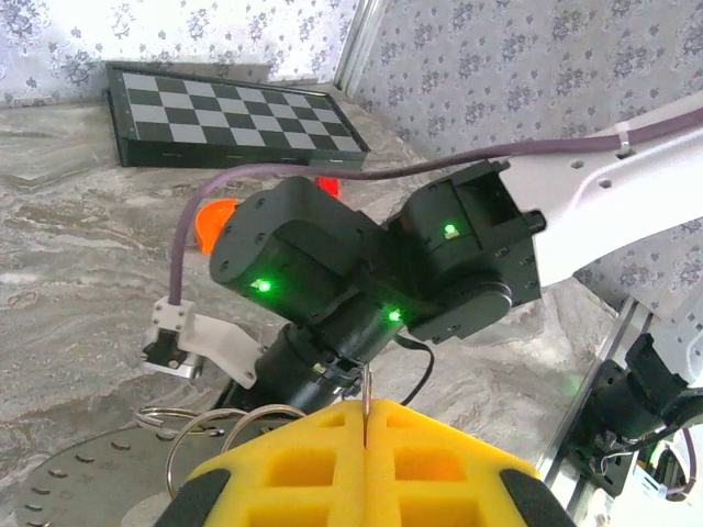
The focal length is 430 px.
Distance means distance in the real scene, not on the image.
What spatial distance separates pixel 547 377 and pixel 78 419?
0.500 metres

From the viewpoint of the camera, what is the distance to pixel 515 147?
24.4 centimetres

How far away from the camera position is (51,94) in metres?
0.575

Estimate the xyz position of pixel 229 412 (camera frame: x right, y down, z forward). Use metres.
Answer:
(-0.071, 0.083, 0.240)

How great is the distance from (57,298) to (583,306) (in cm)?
69.5

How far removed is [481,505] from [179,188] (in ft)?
1.806

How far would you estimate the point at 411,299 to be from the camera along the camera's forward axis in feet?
0.758

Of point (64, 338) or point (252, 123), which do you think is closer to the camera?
point (64, 338)

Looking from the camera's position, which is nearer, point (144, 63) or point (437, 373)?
point (437, 373)

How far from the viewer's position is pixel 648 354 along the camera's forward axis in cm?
44.6

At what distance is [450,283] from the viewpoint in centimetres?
22.8

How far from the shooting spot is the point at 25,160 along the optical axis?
47.9cm

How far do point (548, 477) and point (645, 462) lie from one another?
15.4 cm

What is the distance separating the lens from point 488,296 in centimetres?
21.9

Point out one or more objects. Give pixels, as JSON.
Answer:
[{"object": "keyring", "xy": [366, 393]}]

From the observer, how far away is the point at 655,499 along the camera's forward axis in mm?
469

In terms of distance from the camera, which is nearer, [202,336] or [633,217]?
[633,217]

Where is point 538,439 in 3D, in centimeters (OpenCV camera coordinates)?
(19.9, 19.1, 46.7)
